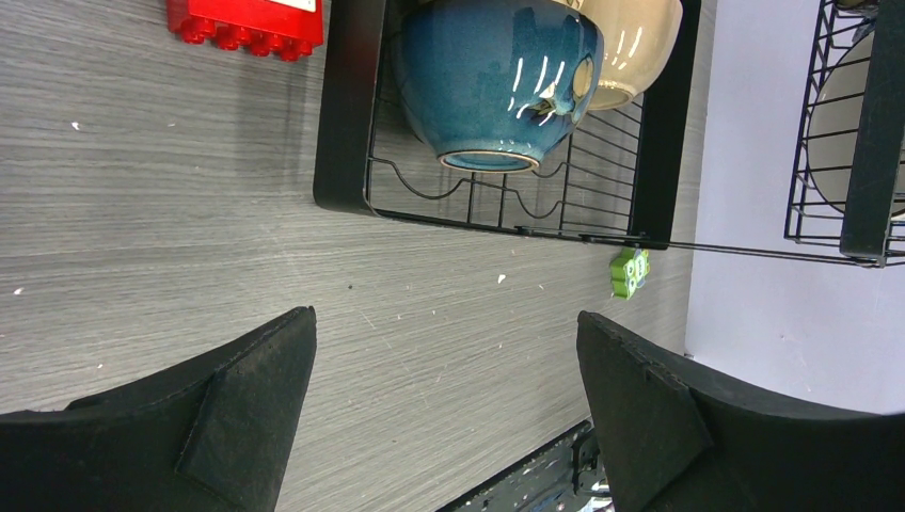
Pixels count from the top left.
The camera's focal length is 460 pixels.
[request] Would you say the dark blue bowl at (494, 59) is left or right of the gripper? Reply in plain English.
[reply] The dark blue bowl? right.
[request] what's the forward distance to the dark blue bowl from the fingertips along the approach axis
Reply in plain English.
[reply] Approx. 0.13m.
